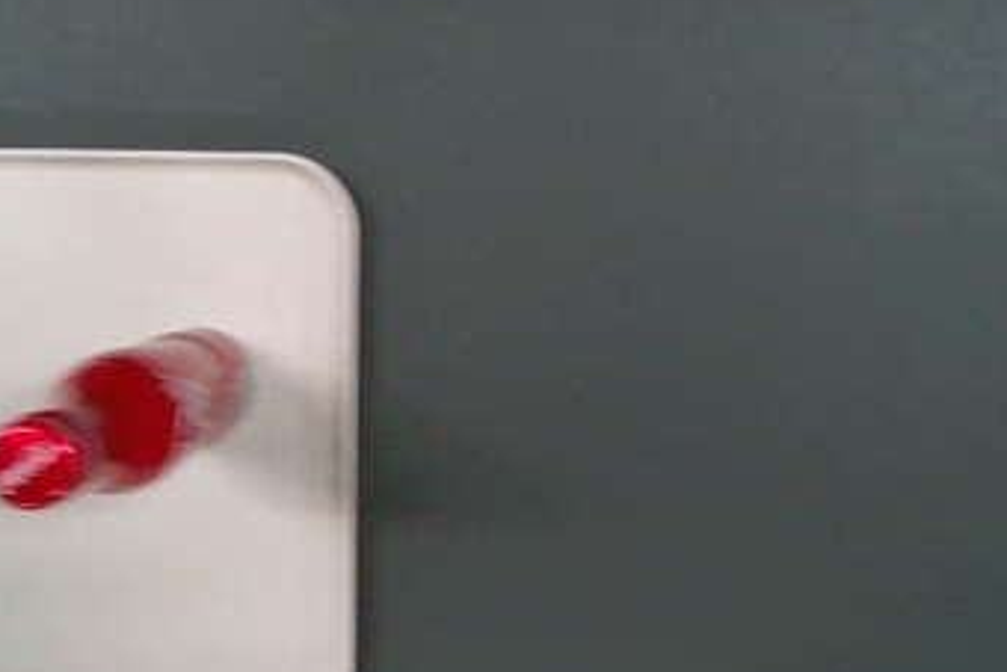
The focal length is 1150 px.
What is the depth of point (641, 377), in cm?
52.3
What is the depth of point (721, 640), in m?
0.534
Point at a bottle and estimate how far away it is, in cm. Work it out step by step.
Pixel: (134, 407)
Opposite edges: (87, 361), (146, 480)
Size in pixels = sqrt((146 - 87)^2 + (480 - 361)^2) = 133 px
Real size ≈ 4.6 cm
Distance = focal length * real size / size in pixels = 1150 * 4.6 / 133 = 39.8 cm
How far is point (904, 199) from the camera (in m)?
0.520
